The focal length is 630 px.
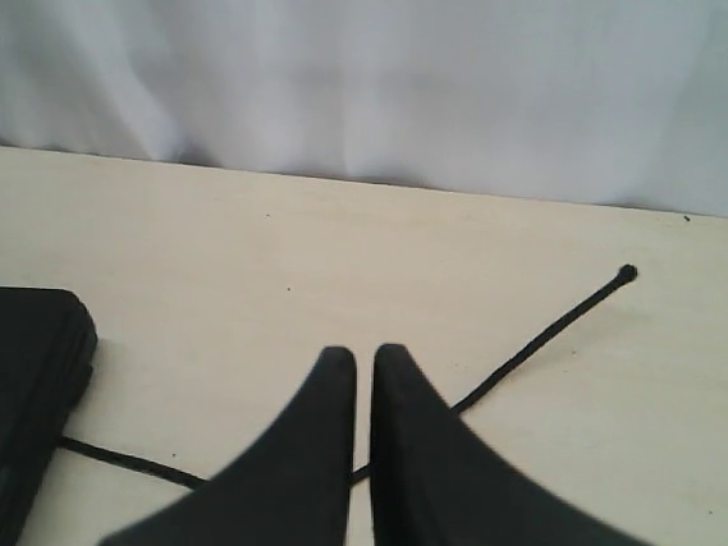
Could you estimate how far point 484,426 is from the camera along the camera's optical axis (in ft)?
1.413

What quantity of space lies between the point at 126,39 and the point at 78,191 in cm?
15.8

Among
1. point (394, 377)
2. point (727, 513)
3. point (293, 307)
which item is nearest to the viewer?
point (394, 377)

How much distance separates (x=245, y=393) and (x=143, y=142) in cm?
30.6

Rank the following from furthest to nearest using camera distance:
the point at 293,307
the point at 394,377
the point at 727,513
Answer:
the point at 293,307 → the point at 727,513 → the point at 394,377

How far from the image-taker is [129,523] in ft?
1.288

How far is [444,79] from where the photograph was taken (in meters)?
0.509

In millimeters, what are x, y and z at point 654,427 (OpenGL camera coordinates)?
(191, -101, -429)

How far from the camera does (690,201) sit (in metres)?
0.559

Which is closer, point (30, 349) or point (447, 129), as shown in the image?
point (30, 349)

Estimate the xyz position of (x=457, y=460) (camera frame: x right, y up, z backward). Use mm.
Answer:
(11, -23, -78)

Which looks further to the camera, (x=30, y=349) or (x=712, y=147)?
(x=712, y=147)

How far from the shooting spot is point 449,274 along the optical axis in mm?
522

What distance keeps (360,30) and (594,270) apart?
0.269 metres

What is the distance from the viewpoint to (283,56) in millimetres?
520

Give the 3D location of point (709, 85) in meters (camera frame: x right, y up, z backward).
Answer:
(0.255, 0.140, -0.474)

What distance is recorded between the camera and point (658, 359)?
1.521ft

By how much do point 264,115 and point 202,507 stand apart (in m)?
0.540

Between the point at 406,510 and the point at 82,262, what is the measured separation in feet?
1.746

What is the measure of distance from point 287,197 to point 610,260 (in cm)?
28.9

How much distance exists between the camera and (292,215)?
573mm

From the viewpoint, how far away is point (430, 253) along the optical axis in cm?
53.7
